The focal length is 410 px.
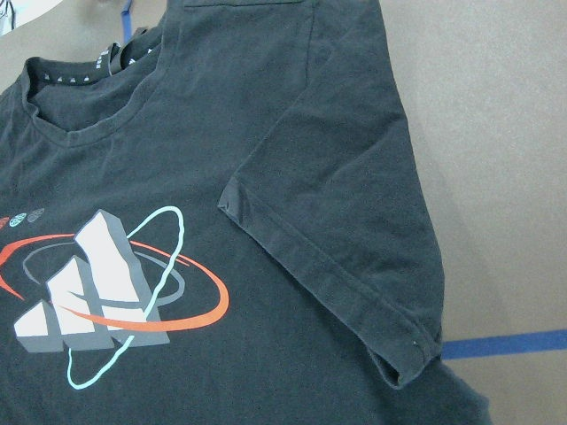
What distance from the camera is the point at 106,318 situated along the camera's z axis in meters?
0.33

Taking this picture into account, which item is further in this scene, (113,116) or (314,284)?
(113,116)

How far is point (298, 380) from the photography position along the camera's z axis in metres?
0.26

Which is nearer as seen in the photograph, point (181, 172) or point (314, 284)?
point (314, 284)

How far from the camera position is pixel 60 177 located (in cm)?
38.4

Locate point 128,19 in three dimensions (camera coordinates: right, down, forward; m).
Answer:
(-0.155, -0.190, 0.406)

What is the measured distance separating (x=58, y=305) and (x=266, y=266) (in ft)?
0.64

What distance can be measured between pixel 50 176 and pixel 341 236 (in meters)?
0.29

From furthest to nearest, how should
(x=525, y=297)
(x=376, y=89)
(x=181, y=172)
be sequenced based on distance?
(x=181, y=172)
(x=376, y=89)
(x=525, y=297)

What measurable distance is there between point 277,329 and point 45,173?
28.0 centimetres

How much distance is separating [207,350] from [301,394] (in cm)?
7.4

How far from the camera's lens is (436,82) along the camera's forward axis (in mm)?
275

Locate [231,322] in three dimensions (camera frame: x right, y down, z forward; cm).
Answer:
(-3.7, 7.8, 28.5)

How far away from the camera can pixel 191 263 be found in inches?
12.18

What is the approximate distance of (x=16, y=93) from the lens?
17.09 inches

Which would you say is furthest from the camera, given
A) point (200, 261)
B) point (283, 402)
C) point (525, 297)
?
point (200, 261)

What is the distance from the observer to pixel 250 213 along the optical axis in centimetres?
29.5

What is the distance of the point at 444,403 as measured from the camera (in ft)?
0.73

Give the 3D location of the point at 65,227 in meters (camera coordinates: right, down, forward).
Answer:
(-0.197, 0.014, 0.367)

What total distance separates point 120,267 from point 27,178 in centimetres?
15.7

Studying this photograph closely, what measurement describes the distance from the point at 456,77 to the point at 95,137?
30.7cm

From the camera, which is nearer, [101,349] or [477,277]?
[477,277]

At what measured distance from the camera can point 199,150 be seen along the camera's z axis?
0.33 m
